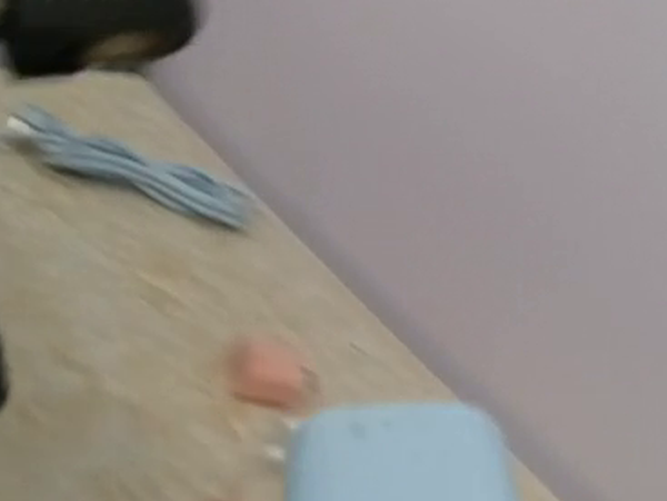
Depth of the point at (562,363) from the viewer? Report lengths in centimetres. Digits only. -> 69.3
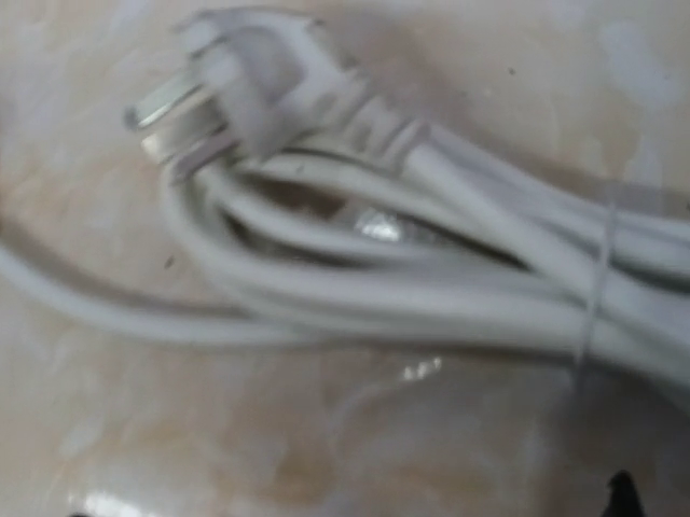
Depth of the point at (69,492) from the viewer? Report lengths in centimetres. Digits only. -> 13.9
